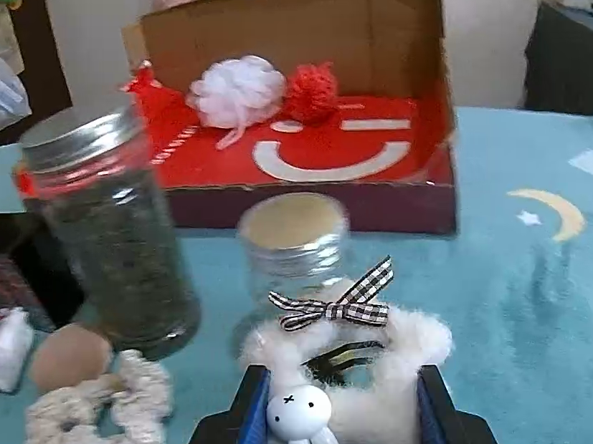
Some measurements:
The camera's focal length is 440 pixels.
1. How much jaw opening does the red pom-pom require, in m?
Looks like 0.051 m.
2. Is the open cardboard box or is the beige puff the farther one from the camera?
The open cardboard box lies farther out.
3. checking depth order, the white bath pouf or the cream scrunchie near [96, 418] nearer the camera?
The nearer one is the cream scrunchie.
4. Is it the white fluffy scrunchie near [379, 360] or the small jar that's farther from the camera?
The small jar sits farther back.
